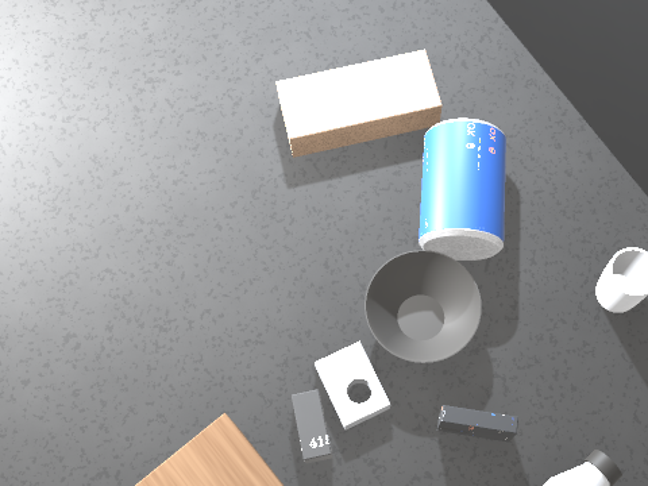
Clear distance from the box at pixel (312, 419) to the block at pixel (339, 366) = 0.6 centimetres
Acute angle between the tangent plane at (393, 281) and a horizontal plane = 53°
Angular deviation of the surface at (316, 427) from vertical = 89°
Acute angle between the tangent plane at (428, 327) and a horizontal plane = 0°
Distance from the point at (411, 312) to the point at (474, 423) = 12.5 centimetres
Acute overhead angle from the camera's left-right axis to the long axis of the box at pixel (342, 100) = 13°
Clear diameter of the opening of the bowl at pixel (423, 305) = 9.7 centimetres
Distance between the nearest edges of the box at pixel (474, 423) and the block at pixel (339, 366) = 4.2 centimetres
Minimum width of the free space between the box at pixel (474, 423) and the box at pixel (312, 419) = 9.1 centimetres
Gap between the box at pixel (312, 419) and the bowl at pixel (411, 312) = 6.4 centimetres
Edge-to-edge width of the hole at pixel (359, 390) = 2.1 centimetres
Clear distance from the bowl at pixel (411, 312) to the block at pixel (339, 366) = 1.8 centimetres
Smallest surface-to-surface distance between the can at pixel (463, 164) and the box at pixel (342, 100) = 2.2 centimetres
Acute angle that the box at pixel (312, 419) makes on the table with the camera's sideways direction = 79°
